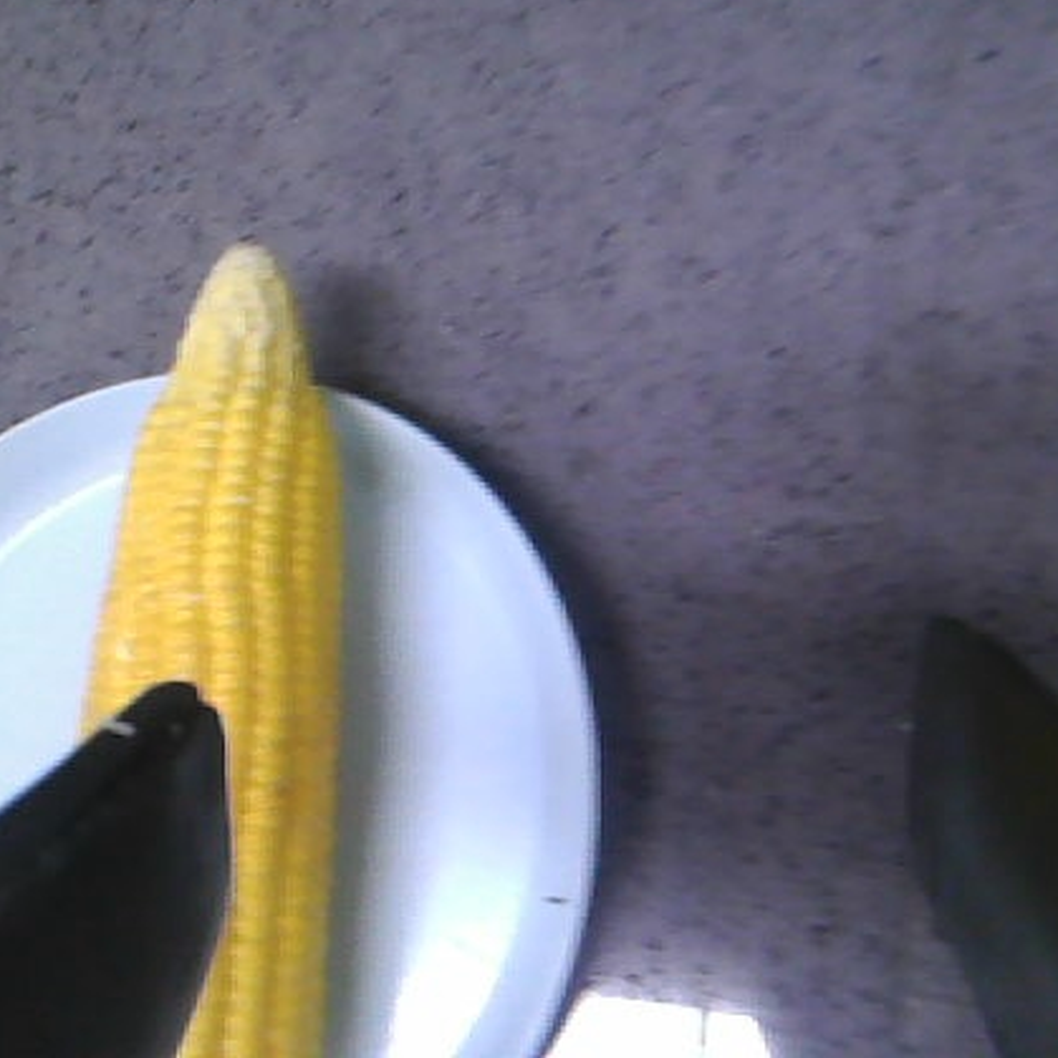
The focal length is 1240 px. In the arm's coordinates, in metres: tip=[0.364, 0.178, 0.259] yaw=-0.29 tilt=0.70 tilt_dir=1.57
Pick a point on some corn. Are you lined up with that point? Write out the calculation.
Corn: pixel (225, 571)
Where the gripper would land if lowered straight down: (753, 790)
Error right in the image: about -0.087 m
Error up in the image: about 0.040 m
Image right, in the arm's axes = (cos(yaw), sin(yaw)) = (cos(-0.29), sin(-0.29)) = (0.958, -0.286)
Image up, in the arm's axes = (-sin(yaw), cos(yaw)) = (0.286, 0.958)
Move = error right * image right + error up * image up = -0.087 * (0.958, -0.286) + 0.040 * (0.286, 0.958) = (-0.072, 0.063) m
Goal = tip + move = (0.364, 0.178) + (-0.072, 0.063) = (0.292, 0.241) m
Distance to move = sqrt((-0.072)^2 + 0.063^2) = 0.096 m
Lined up (within 0.02 m)? 0.096 >= 0.02, so no
